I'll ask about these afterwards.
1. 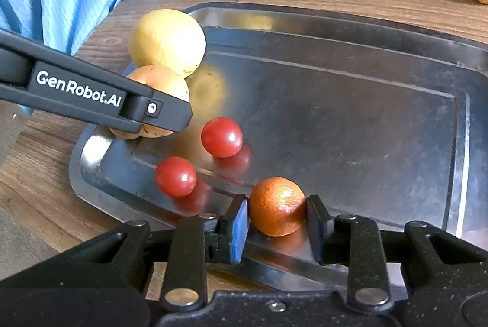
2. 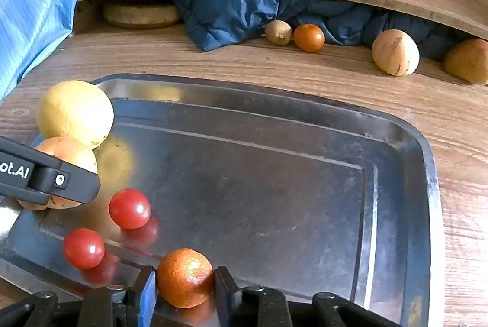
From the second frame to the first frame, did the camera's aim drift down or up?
down
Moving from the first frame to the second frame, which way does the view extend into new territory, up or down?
up
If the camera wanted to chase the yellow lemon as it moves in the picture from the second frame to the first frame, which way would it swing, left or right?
right
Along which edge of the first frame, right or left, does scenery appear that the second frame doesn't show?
left
